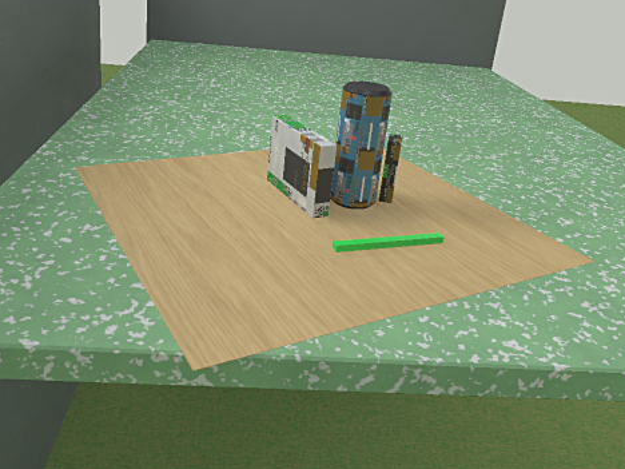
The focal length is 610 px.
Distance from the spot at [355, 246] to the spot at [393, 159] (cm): 14
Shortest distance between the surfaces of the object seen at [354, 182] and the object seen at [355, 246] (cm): 8
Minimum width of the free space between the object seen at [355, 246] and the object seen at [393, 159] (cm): 9
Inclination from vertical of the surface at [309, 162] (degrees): 0
